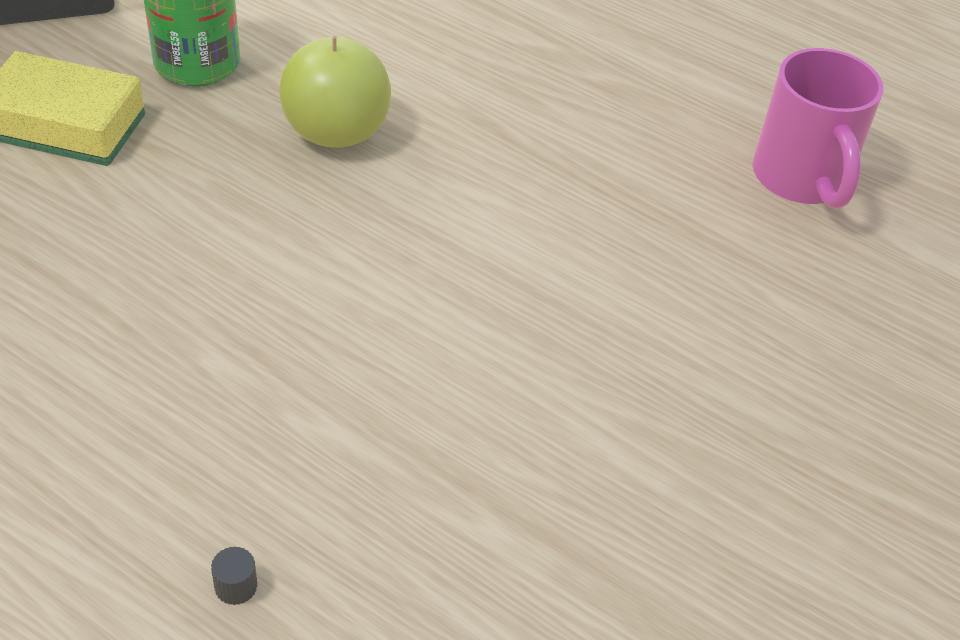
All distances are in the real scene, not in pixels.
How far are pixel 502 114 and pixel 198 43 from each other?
21.0cm

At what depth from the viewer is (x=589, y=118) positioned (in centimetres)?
88.7

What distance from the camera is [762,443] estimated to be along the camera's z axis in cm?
70.4

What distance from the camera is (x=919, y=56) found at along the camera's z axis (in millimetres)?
964

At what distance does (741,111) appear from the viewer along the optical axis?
0.904 meters

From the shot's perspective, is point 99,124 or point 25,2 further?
point 25,2

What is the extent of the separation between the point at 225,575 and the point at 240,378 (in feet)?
0.455

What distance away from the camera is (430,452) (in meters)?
0.685

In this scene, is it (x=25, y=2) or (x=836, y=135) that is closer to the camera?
(x=836, y=135)

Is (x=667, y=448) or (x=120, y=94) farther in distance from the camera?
(x=120, y=94)

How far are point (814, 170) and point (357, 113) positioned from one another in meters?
0.295

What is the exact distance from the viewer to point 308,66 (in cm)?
80.3

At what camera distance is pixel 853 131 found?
2.624 ft

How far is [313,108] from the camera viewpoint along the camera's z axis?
80.3 cm

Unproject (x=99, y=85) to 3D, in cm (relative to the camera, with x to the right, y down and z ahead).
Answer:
(-24.7, -15.2, 82.6)

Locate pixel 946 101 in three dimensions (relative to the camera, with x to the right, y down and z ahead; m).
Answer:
(0.340, -0.159, 0.928)

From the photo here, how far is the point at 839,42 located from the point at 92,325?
0.590 meters

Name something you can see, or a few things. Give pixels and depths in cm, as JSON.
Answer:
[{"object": "sponge", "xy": [67, 108], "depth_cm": 80.8}]
